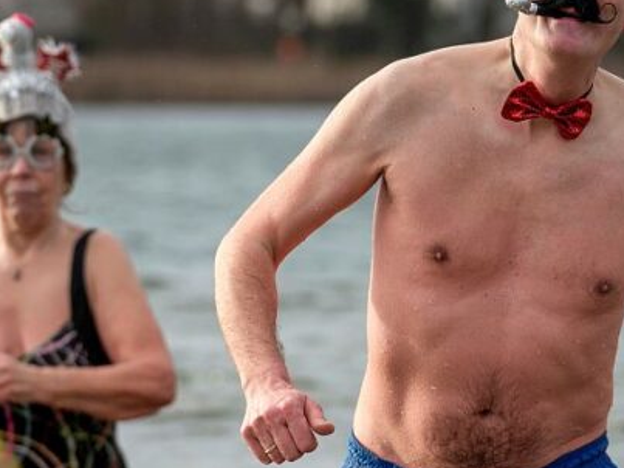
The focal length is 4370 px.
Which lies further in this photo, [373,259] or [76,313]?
[76,313]

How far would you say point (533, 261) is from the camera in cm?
902

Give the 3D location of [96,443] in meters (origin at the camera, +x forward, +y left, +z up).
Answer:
(13.20, 0.65, -0.63)

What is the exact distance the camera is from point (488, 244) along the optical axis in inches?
353

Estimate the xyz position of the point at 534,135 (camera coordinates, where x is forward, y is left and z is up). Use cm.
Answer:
(904, -46, 20)

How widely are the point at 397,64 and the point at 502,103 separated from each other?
258 millimetres

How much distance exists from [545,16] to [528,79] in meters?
0.21

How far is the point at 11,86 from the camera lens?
13.3m

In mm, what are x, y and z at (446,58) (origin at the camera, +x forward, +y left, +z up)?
(9211, -283, 370)

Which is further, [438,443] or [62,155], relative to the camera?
[62,155]

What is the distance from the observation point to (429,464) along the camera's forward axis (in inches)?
360

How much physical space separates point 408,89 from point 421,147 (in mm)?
142

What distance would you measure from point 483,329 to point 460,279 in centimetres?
11

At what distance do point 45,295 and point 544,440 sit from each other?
13.2ft

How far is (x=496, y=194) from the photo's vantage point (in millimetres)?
8968

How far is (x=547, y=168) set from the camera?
901 cm

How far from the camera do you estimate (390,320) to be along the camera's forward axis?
9138 millimetres

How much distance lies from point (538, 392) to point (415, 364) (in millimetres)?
262

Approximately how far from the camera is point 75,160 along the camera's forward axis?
45.0 ft

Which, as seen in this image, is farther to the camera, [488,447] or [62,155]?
[62,155]

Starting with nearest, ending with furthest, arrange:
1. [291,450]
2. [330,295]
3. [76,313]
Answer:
[291,450], [76,313], [330,295]

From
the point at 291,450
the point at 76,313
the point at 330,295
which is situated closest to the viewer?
the point at 291,450

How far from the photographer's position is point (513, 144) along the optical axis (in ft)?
29.6
